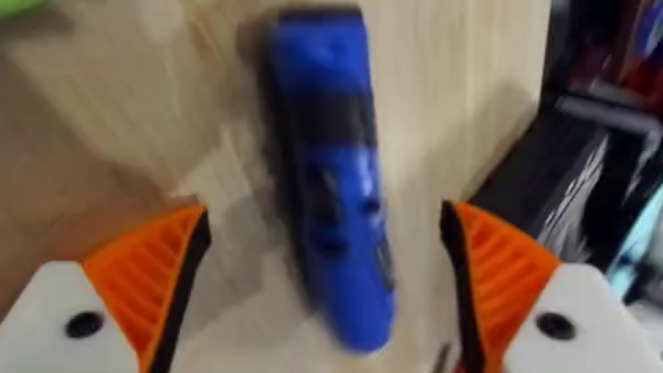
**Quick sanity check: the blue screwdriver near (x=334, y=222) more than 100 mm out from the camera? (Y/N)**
Y

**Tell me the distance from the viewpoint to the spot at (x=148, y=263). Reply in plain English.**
I'd estimate 161 mm.

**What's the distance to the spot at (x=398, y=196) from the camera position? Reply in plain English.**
333 mm, roughly.

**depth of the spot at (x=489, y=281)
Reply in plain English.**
About 152 mm from the camera.

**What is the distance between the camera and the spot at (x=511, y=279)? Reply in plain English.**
Maybe 153 mm.

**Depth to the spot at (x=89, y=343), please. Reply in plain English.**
I'd say 123 mm.

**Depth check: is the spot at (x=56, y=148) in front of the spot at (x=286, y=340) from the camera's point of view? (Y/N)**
Y

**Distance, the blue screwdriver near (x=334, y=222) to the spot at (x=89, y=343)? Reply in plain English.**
109 mm

